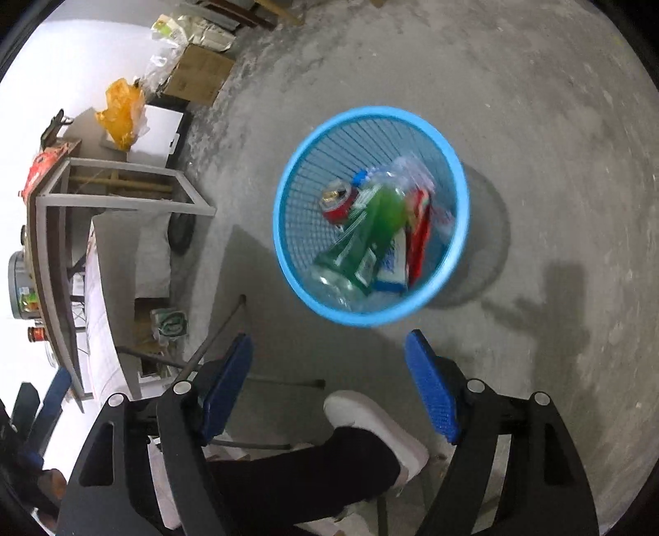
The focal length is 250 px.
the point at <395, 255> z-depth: 28.6 cm.
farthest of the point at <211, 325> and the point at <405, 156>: The point at <211, 325>.
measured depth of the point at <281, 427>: 69.2 cm.
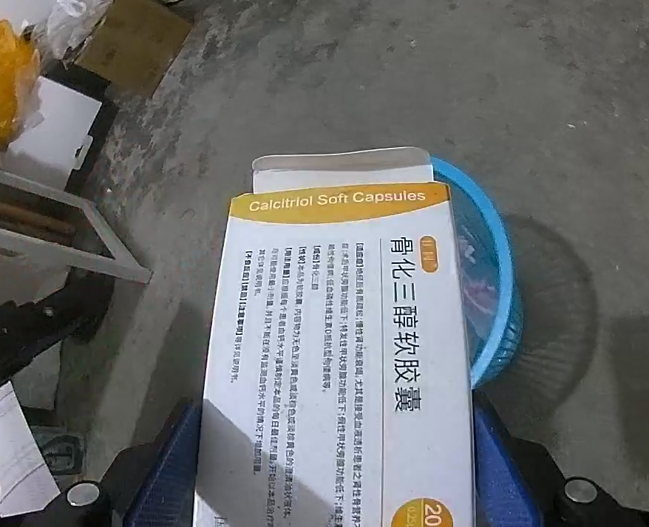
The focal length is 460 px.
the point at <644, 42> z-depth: 45.3 cm.
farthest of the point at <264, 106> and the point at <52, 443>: The point at <52, 443>.
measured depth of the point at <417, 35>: 69.7 cm.
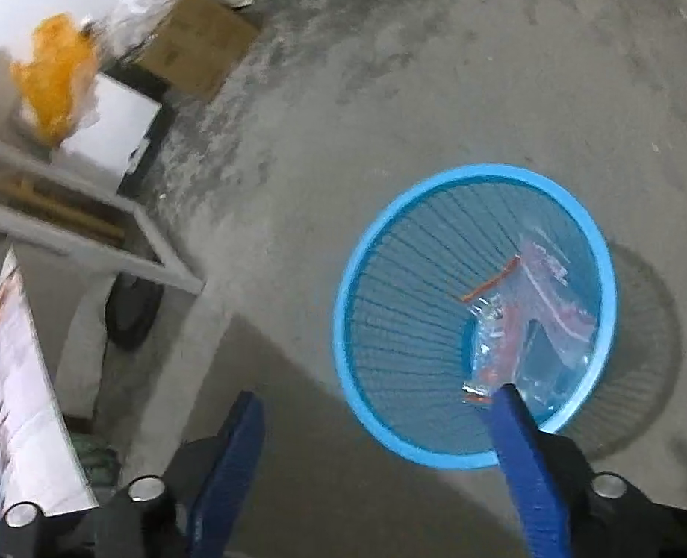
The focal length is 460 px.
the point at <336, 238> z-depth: 76.9 cm.
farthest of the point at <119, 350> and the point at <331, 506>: The point at <119, 350>.
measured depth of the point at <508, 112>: 61.3 cm.
